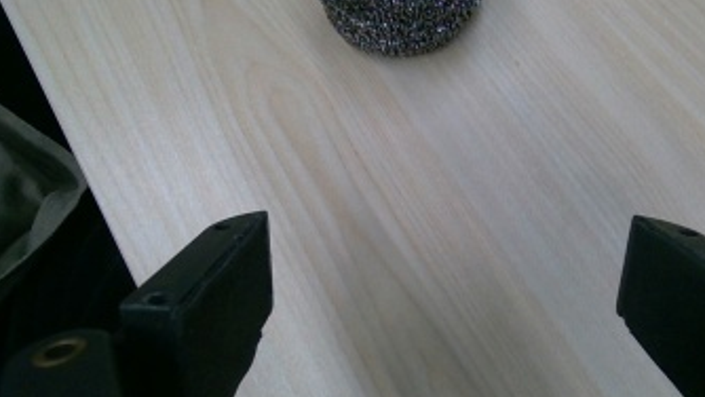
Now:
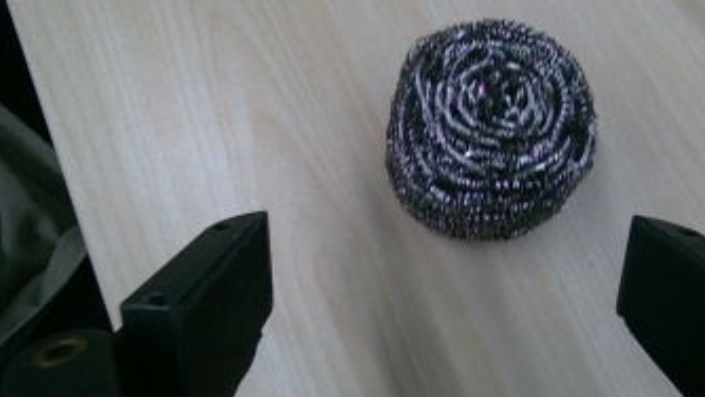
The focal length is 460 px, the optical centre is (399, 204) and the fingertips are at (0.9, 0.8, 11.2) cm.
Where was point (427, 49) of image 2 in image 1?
out of view
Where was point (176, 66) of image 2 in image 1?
out of view
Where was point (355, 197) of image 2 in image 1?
[299, 43]
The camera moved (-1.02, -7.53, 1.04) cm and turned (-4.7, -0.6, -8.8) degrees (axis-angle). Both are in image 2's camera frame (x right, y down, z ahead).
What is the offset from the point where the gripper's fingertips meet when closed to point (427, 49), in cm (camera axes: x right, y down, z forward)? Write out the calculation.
Same point in image 1: out of view, so can't triangulate
Depth by eye ≈ 12.0 cm
Right of the camera = (x − centre x) × depth ÷ focal length = (427 − 399) × 12.0 ÷ 460 = 0.7 cm
Down from the camera = (y − centre y) × depth ÷ focal length = (49 − 204) × 12.0 ÷ 460 = -4.0 cm
From the fingertips = (right, down, depth) − fingertips = (0.7, -4.0, 12.0) − (0.9, 0.8, 11.2) = (-0.2, -4.8, 0.8) cm
Between the fingers? no
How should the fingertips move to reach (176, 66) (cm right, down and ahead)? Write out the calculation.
Same point in image 1: out of view, so can't triangulate
Depth by eye ≈ 15.9 cm
Right of the camera = (x − centre x) × depth ÷ focal length = (176 − 399) × 15.9 ÷ 460 = -7.7 cm
Down from the camera = (y − centre y) × depth ÷ focal length = (66 − 204) × 15.9 ÷ 460 = -4.8 cm
From the fingertips = (right, down, depth) − fingertips = (-7.7, -4.8, 15.9) − (0.9, 0.8, 11.2) = (-8.6, -5.6, 4.7) cm
Between the fingers? no
